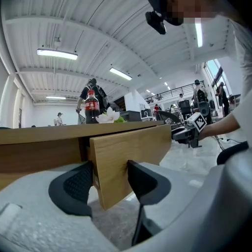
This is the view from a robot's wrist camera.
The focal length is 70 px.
**Question:** Can you tell me which is farther away, the spot at <105, 69> or the spot at <141, 74>?
**Answer:** The spot at <141, 74>.

**Question:** Could you work out the distance between the spot at <150, 74> and the spot at <139, 85>? Round it.
**Answer:** 0.9 metres.

**Question:** the spot at <150, 74> further from lens than the spot at <106, 71>
True or false?
**Answer:** True.

